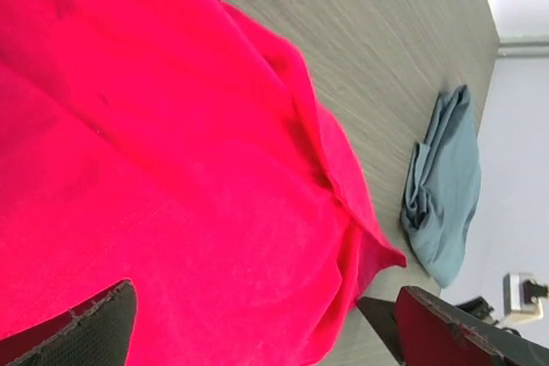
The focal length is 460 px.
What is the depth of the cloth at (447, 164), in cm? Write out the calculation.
Actual size ≈ 25.2 cm
Endpoints: (426, 270), (463, 86)
Size in the image = √((463 − 426)² + (270 − 86)²) = 188 px
Depth = focal length × actual size ÷ size in the image = 460 × 25.2 ÷ 188 = 61.7 cm
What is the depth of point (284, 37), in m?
0.32
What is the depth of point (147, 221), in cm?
24.5
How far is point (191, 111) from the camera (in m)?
0.26
